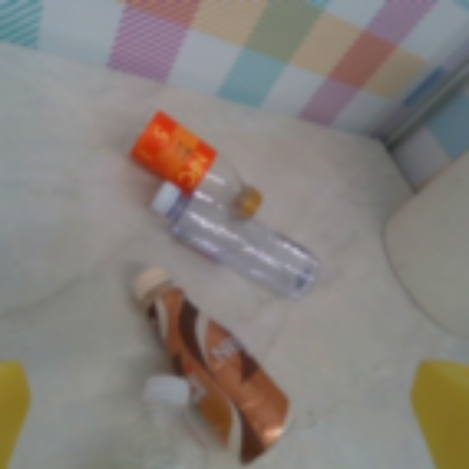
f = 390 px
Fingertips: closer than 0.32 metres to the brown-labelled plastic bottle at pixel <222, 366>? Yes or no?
Yes.

